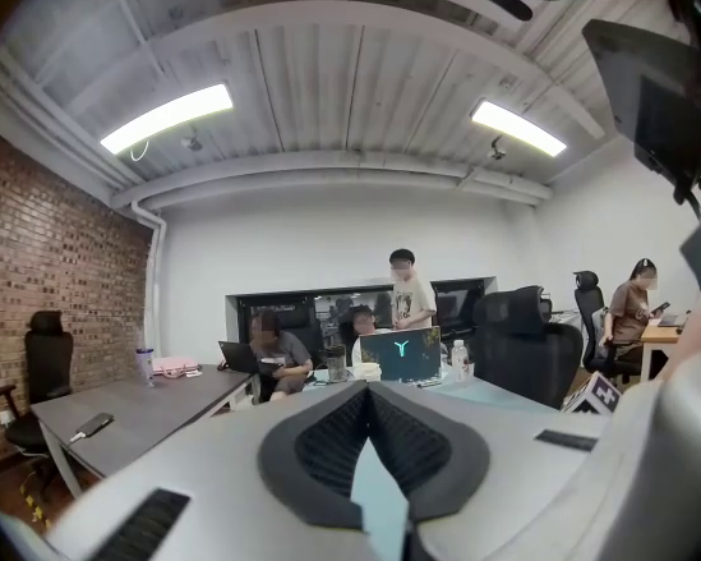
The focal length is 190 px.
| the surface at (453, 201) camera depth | 2275mm |
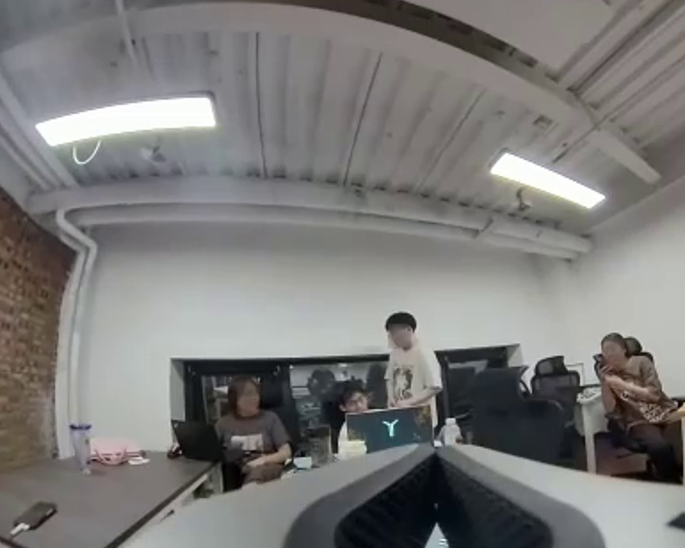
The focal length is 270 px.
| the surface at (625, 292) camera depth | 1730mm |
